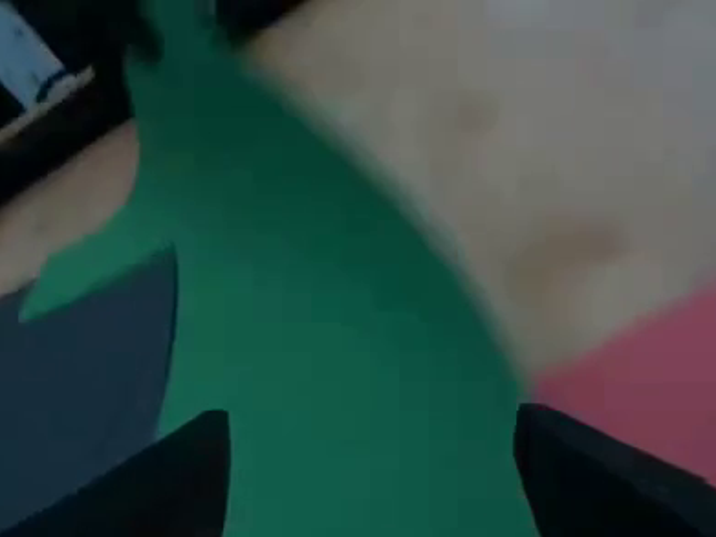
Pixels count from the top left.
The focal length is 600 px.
> Straight-line distance, gripper fingertips to the green sheet @ [334, 345] in centimeters?
13.5
